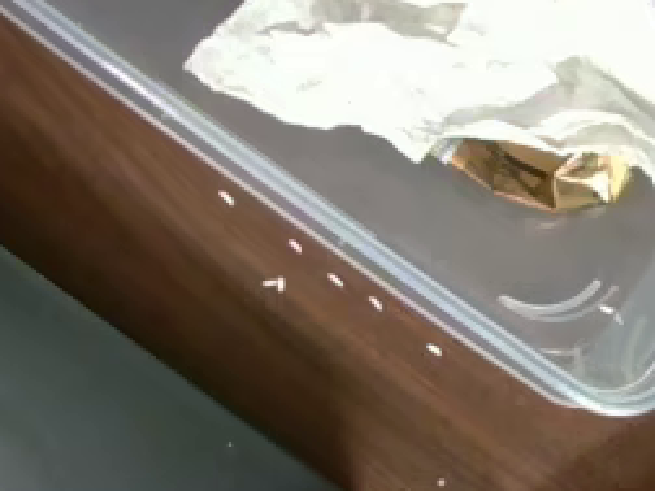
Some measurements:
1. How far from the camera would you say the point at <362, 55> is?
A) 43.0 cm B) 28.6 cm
B
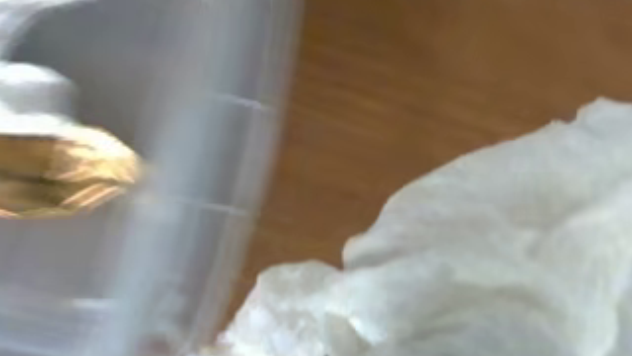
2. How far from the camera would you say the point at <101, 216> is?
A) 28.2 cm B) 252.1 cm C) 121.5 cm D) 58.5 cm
A
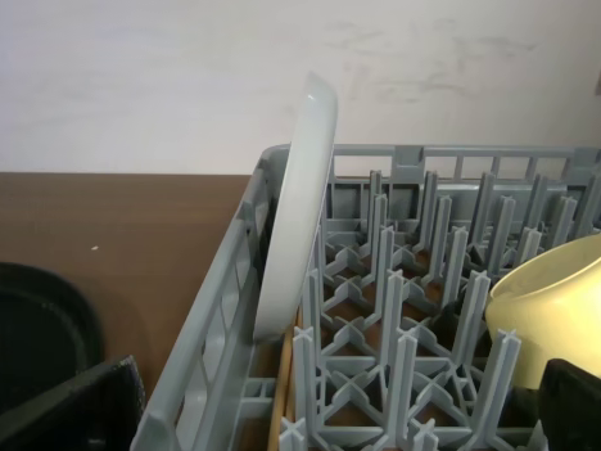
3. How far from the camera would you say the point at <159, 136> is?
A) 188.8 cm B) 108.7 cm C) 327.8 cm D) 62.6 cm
D
